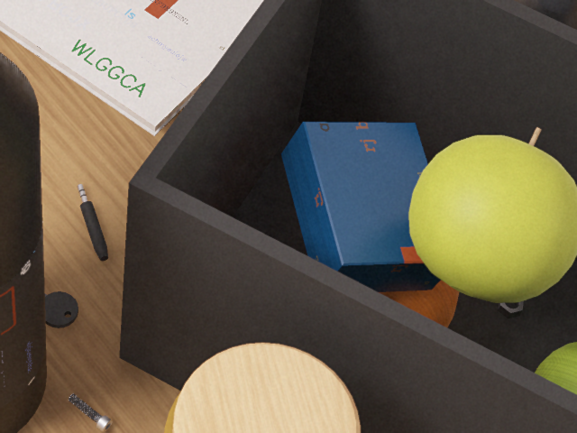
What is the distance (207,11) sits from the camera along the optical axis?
3.266 feet

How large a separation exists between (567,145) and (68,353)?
292mm

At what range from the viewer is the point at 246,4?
3.288 feet

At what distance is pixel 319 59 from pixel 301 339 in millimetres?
214

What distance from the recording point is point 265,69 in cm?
82.8

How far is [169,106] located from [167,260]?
0.682 ft

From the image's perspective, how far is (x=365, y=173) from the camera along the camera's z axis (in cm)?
80.1

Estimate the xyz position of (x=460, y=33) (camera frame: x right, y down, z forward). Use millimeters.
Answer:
(90, -96, 839)

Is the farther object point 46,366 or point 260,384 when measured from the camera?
point 46,366

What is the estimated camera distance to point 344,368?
758 mm

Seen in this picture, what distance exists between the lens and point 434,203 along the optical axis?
73.7 cm

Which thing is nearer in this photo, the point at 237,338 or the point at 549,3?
the point at 237,338

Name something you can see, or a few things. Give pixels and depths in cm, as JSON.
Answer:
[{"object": "box", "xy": [359, 199], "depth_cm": 79.1}, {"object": "key", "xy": [59, 309], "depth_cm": 87.7}]

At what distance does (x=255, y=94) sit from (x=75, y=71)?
0.552 ft

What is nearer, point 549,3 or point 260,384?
point 260,384

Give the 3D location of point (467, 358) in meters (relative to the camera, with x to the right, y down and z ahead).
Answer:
(0.078, 0.062, 0.699)

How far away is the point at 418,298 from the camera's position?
825mm

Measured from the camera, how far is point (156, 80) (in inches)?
37.87
